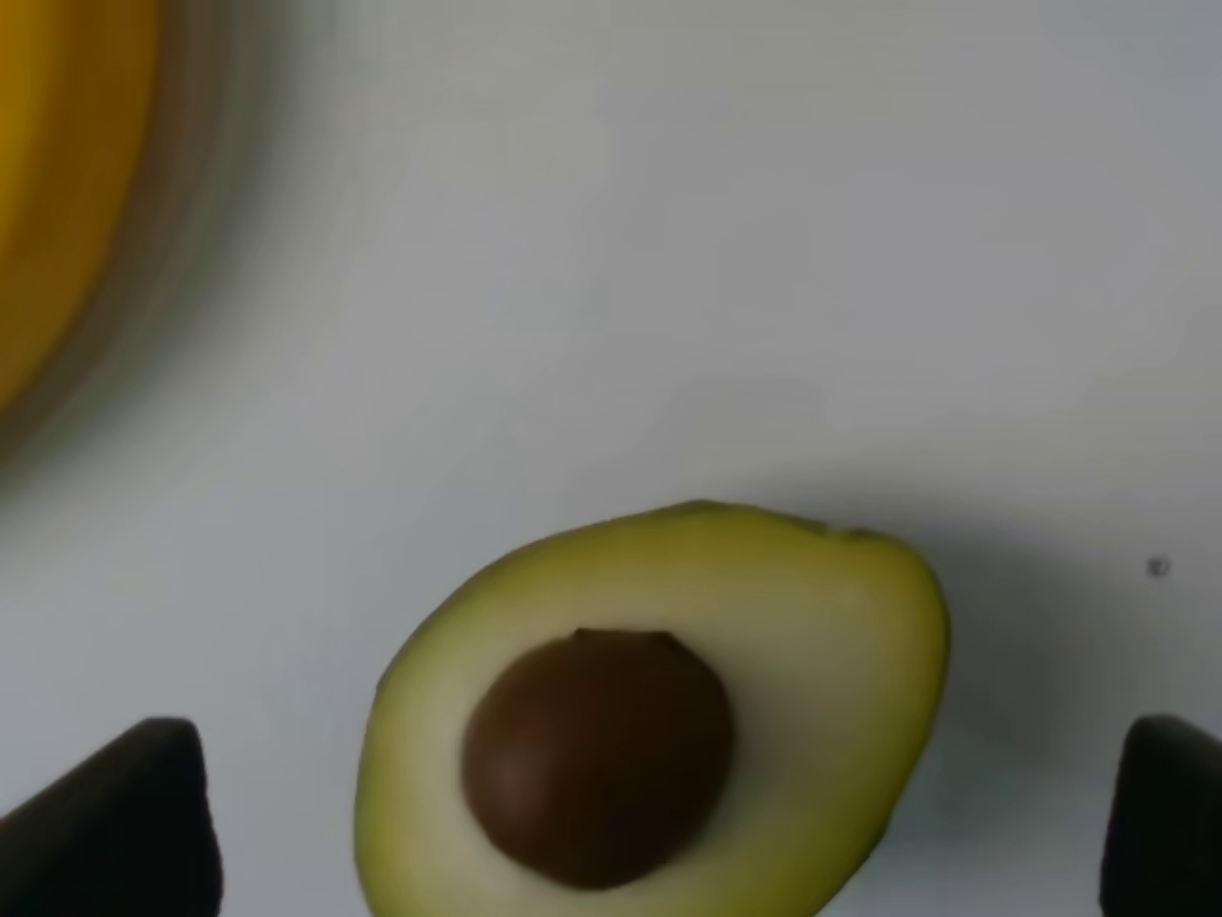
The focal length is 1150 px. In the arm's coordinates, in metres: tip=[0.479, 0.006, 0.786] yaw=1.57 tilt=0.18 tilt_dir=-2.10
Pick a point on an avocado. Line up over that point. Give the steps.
Avocado: at (663, 715)
Where the gripper would land: (684, 614)
Offset right in the image ≈ -0.001 m
Offset up in the image ≈ -0.008 m
Image right, in the arm's axes = (cos(yaw), sin(yaw)) = (cos(1.57), sin(1.57)) = (0.001, 1.000)
Image up, in the arm's axes = (-sin(yaw), cos(yaw)) = (-1.000, 0.001)
Move = offset right × image right + offset up × image up = -0.001 × (0.001, 1.000) + (-0.008) × (-1.000, 0.001) = (0.008, -0.001) m
Goal = tip + move = (0.479, 0.006) + (0.008, -0.001) = (0.487, 0.005) m
Length of the move = √(0.008² + (-0.001)²) = 0.008 m
Lined up before moving (within 0.02 m)? 0.008 < 0.02, so yes
